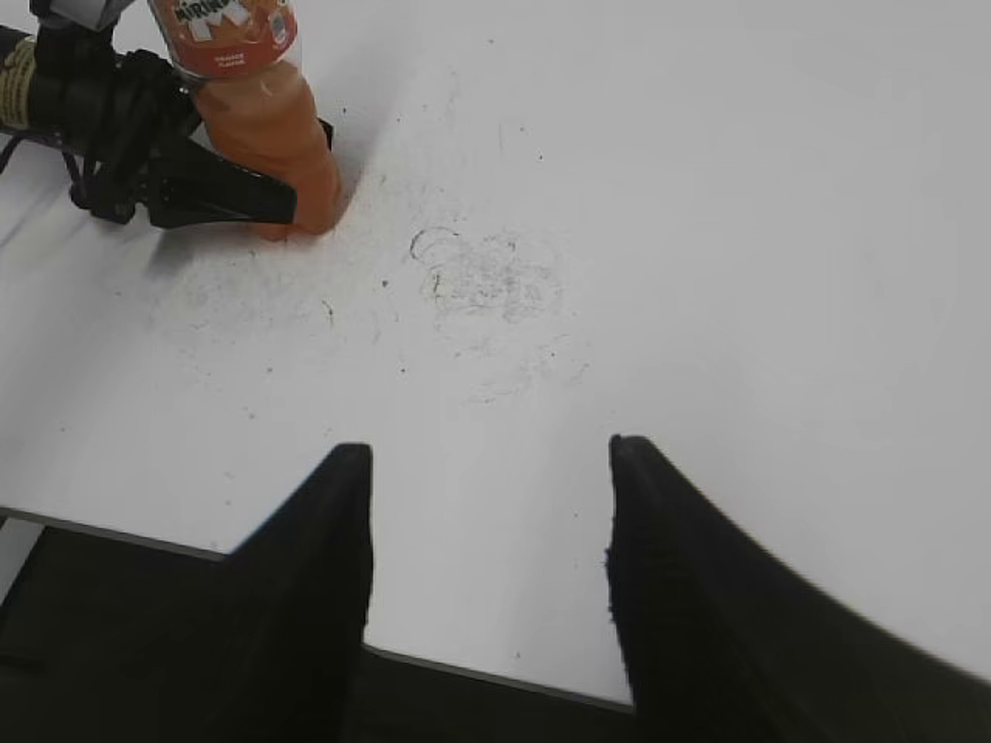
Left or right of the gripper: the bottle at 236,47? Left.
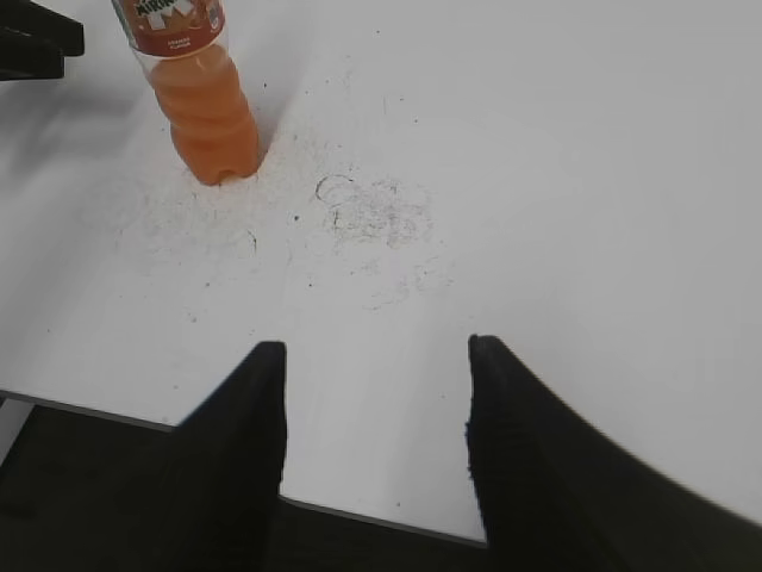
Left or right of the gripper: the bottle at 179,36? Left.
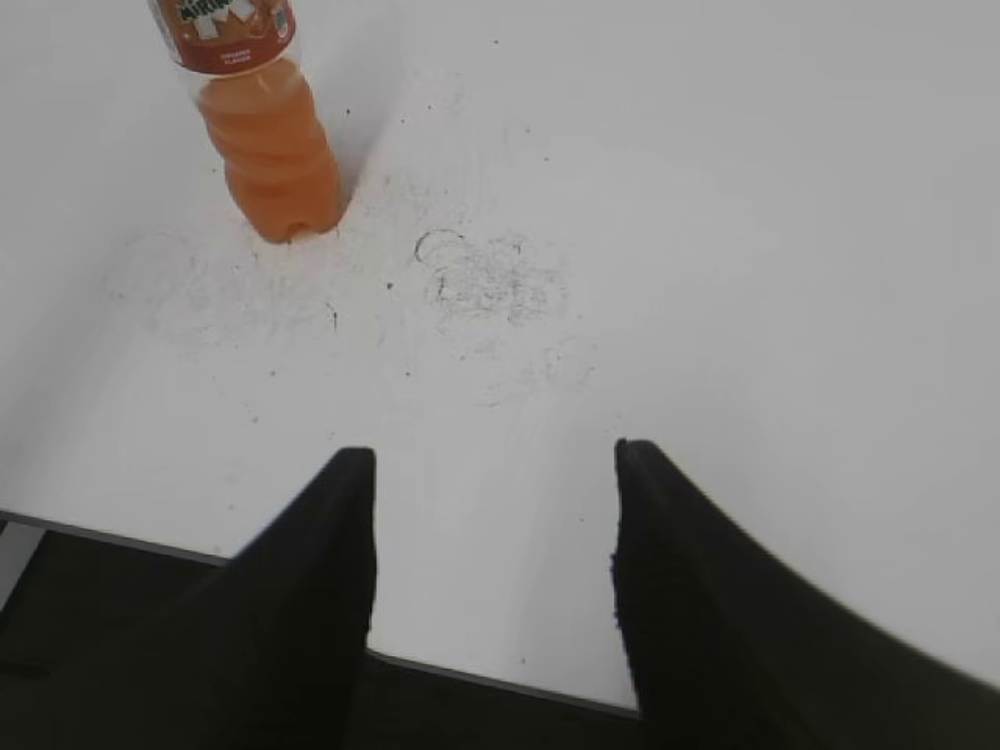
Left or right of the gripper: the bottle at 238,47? Left.
